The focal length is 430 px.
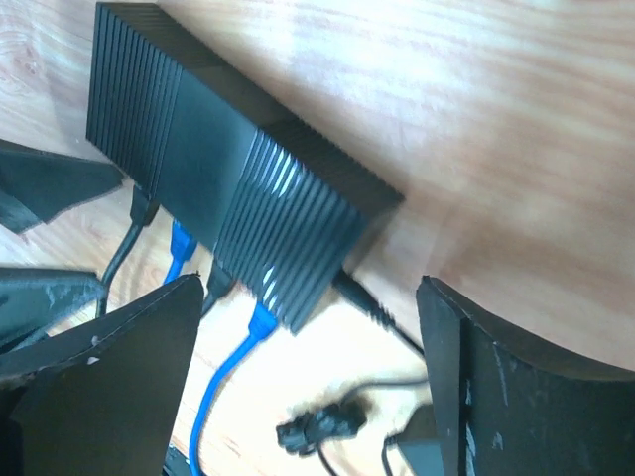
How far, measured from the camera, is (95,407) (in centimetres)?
8.3

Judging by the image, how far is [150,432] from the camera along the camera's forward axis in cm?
10.7

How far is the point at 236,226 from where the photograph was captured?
16.7cm

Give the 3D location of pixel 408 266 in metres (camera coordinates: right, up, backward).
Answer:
(0.034, -0.011, -0.161)

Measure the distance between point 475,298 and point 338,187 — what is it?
63 millimetres

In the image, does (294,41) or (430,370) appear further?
(294,41)

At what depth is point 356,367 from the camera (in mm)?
196

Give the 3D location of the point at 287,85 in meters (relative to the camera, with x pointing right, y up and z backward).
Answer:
(-0.011, 0.058, -0.162)

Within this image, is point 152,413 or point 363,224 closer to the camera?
point 152,413

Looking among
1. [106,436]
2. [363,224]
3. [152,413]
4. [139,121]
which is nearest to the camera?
[106,436]

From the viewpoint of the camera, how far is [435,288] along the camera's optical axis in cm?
12.5

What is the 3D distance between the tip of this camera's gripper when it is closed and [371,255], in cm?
3.4

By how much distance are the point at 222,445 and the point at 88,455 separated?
0.245 meters

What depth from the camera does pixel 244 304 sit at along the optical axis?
8.97 inches

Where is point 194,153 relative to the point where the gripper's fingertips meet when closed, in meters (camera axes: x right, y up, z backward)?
(-0.043, 0.050, -0.015)

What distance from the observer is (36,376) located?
0.067 m

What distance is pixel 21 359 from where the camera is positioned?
0.255 ft

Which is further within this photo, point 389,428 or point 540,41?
point 389,428

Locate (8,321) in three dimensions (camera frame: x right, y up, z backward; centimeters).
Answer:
(-12.8, -3.5, -17.6)

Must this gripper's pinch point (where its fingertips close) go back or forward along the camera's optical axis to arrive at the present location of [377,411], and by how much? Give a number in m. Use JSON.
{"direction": "forward", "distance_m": 0.049}

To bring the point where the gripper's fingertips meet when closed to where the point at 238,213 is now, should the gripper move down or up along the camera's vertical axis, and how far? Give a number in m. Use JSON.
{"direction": "up", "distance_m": 0.026}

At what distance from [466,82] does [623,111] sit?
0.041 metres

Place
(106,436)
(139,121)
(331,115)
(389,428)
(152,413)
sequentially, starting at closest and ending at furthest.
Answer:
(106,436)
(152,413)
(331,115)
(139,121)
(389,428)

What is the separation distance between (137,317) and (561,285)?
0.123 meters

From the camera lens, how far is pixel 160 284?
26.8cm

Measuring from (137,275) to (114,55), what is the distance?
0.152 m

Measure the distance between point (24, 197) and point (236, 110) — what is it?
163 mm
